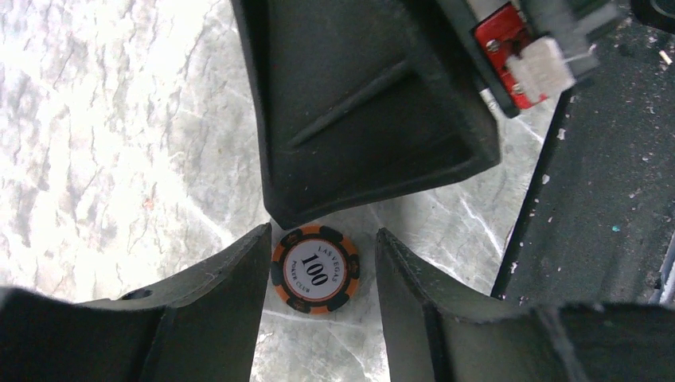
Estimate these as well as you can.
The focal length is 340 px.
the depth at point column 442, row 122, in inches?
3 inches
Which is further off, point column 516, row 136 or point column 314, row 83?
A. point column 314, row 83
B. point column 516, row 136
B
Is point column 605, row 367 farther from the camera than point column 292, row 150, or is it the other way around?
A. point column 605, row 367
B. point column 292, row 150
B
How much is the distance from point column 605, row 367 to point column 292, row 150?
A. 7 inches
B. 1 inch
C. 15 inches
D. 3 inches
D
